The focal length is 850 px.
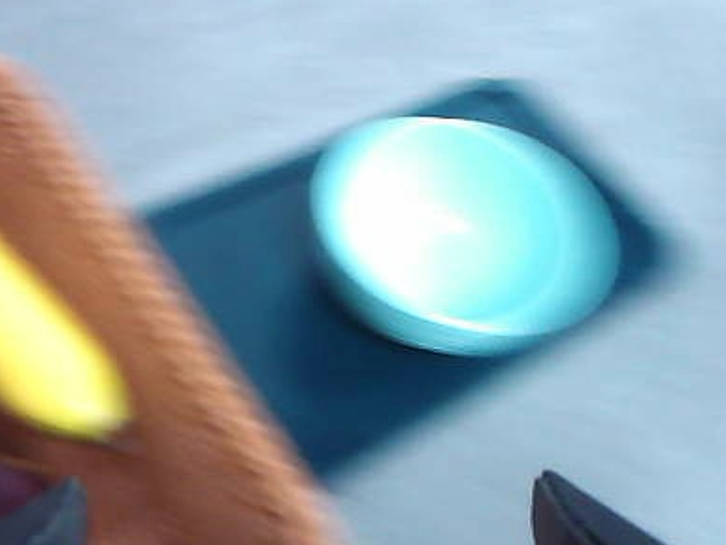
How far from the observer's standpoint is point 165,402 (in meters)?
0.312

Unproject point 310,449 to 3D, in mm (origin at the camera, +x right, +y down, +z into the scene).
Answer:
(-23, 76, 365)

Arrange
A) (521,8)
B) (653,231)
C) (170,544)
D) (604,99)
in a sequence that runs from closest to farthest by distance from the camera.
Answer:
(170,544) < (653,231) < (604,99) < (521,8)

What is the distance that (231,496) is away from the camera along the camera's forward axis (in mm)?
296

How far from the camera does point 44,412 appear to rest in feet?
0.990

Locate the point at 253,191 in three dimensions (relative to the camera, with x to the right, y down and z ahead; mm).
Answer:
(-57, -42, 445)

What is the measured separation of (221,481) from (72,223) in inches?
4.78

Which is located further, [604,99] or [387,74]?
[604,99]

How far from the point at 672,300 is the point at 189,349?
0.283 metres

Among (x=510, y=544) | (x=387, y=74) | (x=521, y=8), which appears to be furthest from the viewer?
(x=521, y=8)

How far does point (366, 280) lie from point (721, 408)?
20.2 centimetres

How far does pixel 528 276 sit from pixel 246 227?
14.1 centimetres

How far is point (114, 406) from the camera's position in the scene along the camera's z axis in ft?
1.050

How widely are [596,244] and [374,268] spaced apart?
138mm

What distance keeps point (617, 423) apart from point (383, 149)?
0.173 m

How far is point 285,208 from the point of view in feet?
1.454

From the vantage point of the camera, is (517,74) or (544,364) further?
(517,74)

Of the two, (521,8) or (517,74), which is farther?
(521,8)

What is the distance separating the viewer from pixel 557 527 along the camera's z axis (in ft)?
0.364

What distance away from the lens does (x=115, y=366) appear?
0.328 meters

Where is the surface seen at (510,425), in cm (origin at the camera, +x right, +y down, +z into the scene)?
(6.8, 7.1, 40.2)

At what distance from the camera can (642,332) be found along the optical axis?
1.495 feet

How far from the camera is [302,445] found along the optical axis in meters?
0.365
